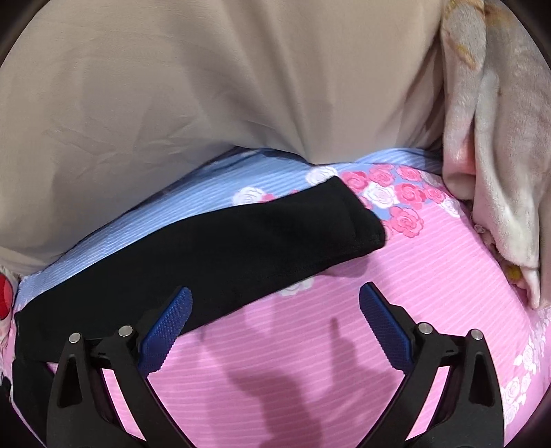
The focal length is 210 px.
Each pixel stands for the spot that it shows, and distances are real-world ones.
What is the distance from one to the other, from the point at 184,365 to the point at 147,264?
4.82 inches

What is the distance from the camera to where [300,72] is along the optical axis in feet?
0.507

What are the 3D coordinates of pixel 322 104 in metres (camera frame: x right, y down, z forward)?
(0.048, -0.121, 0.184)

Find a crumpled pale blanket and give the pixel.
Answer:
[499, 155]

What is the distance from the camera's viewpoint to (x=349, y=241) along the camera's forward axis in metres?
0.163

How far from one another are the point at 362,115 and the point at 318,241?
151 mm

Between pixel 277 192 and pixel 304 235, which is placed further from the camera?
pixel 277 192

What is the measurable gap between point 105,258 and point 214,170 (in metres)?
0.216

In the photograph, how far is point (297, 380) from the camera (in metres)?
0.125

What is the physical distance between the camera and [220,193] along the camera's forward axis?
266 mm

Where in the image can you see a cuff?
(358, 221)

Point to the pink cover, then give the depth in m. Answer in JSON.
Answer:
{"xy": [344, 345], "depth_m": 0.135}

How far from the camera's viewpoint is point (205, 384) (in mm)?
132

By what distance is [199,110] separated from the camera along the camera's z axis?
0.181 meters

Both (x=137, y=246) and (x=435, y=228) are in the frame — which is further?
(x=137, y=246)

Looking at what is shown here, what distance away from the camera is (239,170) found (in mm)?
283

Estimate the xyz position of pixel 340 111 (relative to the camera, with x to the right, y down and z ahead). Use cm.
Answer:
(6.9, -11.9, 19.2)

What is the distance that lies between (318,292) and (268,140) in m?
0.175

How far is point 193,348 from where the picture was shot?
6.12 inches

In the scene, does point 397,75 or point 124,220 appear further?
point 124,220
